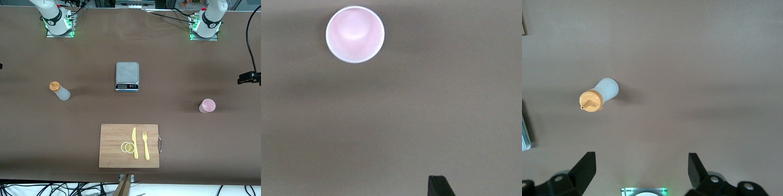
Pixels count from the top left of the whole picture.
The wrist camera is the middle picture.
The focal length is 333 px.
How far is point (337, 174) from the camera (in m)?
0.591
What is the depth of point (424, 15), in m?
0.518
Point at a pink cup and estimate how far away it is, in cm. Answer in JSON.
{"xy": [354, 33], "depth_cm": 51.3}
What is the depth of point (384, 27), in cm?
52.0
